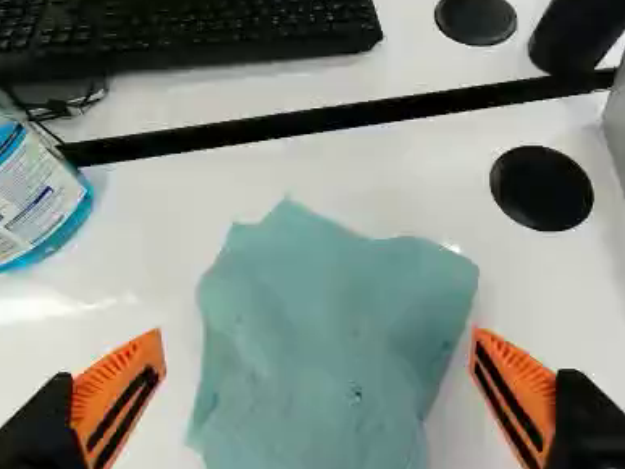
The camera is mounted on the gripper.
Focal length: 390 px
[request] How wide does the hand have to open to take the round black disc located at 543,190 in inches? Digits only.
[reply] 3.6
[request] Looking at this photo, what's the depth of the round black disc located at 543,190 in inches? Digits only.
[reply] 13.6
